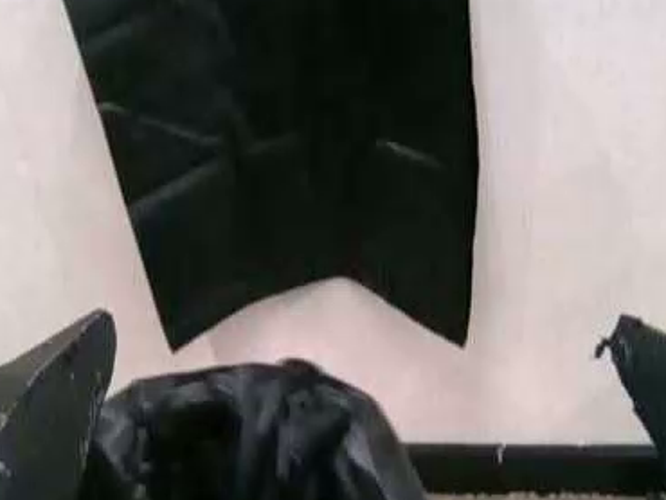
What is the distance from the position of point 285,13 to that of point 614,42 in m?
0.235

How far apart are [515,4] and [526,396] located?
0.279 m

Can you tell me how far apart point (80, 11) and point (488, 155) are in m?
0.315

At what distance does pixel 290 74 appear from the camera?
0.457 m

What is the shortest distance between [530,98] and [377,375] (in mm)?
244

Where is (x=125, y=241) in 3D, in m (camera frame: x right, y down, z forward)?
(-0.199, -0.006, 0.550)

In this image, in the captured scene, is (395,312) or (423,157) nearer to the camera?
(423,157)

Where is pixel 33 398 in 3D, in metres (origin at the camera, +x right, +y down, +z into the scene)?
(-0.046, 0.017, 0.086)

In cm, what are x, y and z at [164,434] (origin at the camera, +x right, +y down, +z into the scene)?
(-11.2, 9.2, 37.7)

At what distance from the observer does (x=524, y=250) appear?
507 mm

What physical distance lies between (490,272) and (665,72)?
170 mm

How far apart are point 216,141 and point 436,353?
0.258 meters

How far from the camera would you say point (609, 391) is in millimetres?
550

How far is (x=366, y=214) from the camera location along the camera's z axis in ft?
1.618

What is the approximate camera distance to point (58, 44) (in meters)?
0.478

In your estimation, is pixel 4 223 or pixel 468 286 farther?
pixel 4 223

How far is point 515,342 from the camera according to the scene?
54.4 centimetres

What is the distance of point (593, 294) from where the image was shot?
51.2 centimetres

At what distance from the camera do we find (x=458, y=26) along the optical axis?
0.370m

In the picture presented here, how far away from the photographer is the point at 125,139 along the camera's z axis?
0.432 metres

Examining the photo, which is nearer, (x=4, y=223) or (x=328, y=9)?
(x=328, y=9)
